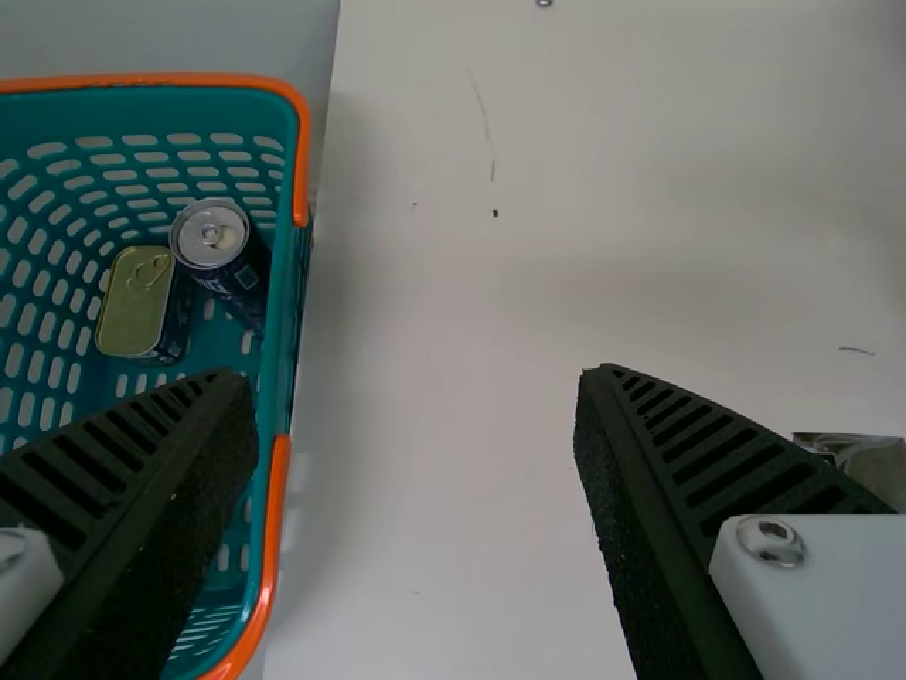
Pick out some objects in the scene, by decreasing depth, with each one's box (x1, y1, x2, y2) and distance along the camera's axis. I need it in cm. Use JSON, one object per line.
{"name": "rectangular tin can", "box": [95, 245, 194, 366], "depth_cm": 46.3}
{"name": "teal plastic basket", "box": [0, 75, 310, 679], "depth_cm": 43.7}
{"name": "dark blue soda can", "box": [170, 198, 270, 336], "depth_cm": 37.0}
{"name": "shiny metallic object", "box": [736, 516, 807, 568], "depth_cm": 6.5}

